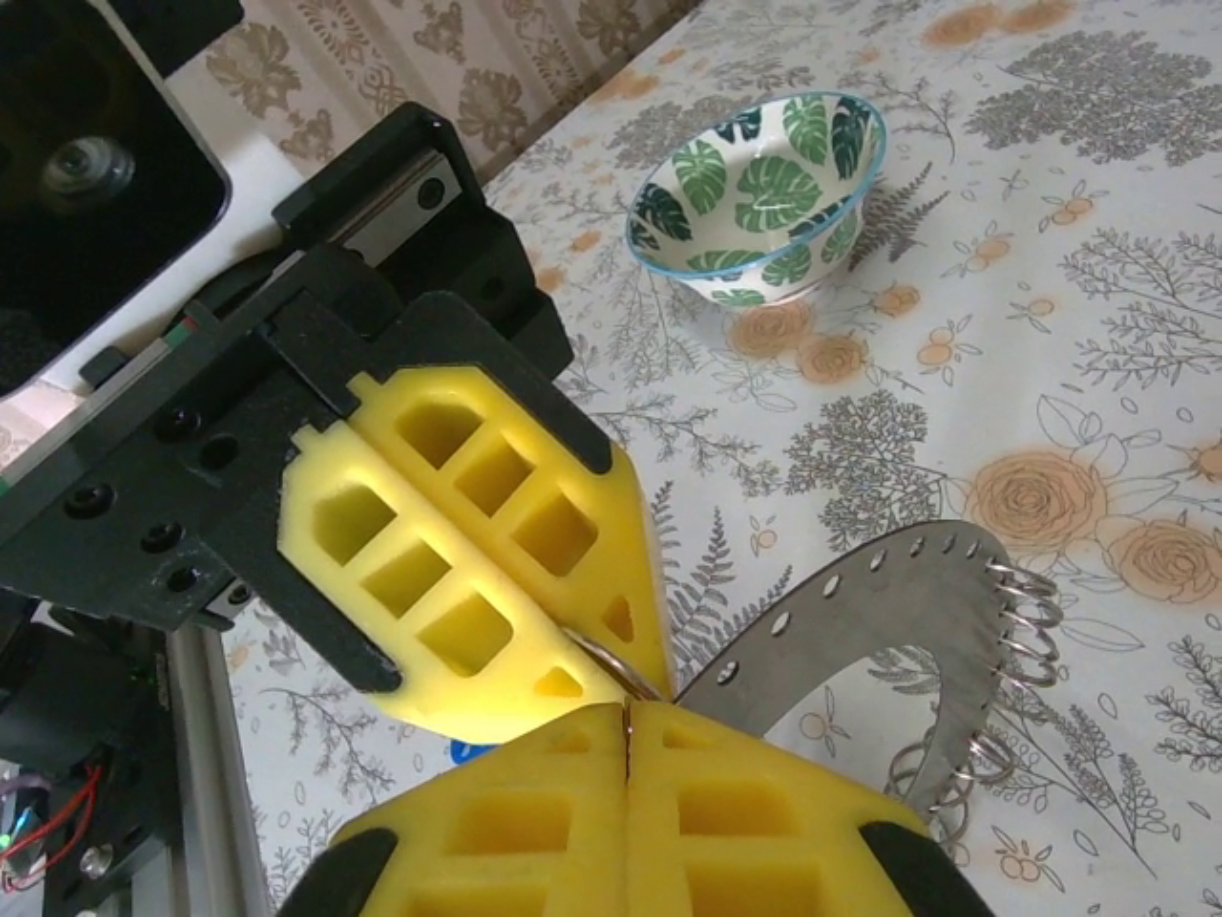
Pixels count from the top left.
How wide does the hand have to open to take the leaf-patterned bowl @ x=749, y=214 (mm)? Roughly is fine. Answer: Roughly 117 mm.
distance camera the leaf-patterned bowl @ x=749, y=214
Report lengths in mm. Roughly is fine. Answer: Roughly 387 mm.
